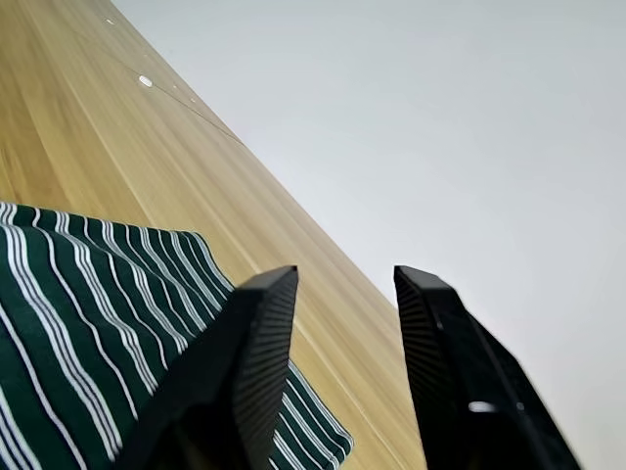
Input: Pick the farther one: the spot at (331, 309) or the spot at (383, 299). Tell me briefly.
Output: The spot at (383, 299), it's more distant.
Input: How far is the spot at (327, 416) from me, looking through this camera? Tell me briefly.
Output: About 279 millimetres from the camera.
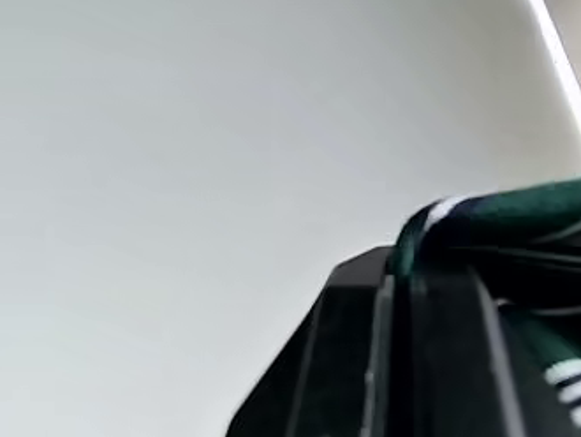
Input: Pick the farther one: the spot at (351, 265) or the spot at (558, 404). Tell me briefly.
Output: The spot at (351, 265), it's more distant.
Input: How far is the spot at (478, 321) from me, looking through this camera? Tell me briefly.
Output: About 65 millimetres from the camera.
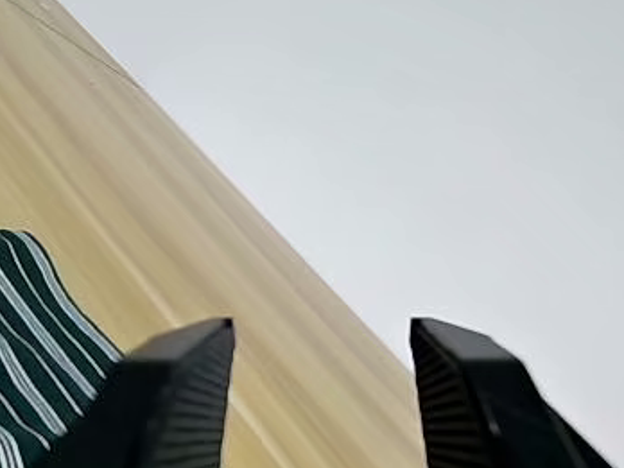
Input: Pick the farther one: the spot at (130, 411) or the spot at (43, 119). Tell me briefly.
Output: The spot at (43, 119), it's more distant.
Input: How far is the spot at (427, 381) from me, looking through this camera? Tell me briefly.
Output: About 85 millimetres from the camera.
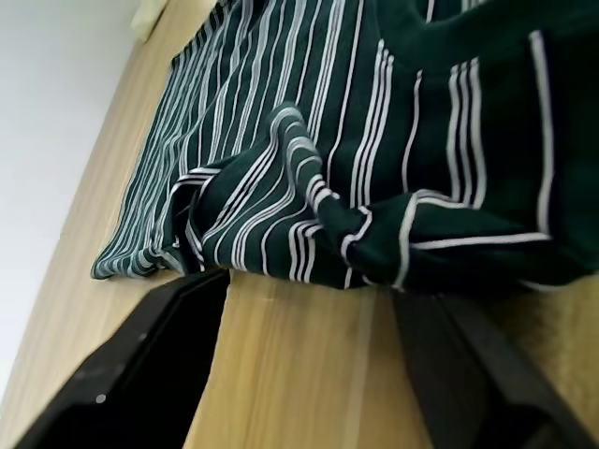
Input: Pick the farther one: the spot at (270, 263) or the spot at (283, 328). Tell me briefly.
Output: The spot at (283, 328), it's more distant.
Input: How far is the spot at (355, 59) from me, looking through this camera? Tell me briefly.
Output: About 128 millimetres from the camera.
